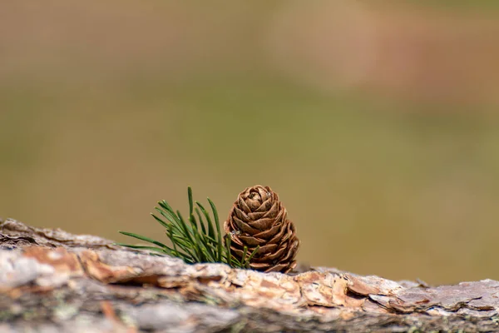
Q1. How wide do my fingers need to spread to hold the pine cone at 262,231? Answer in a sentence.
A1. That'd be about 20 mm.

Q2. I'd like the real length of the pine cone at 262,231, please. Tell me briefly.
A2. Estimated 28 mm.

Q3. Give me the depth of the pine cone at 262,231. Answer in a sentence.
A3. It's 219 mm away.

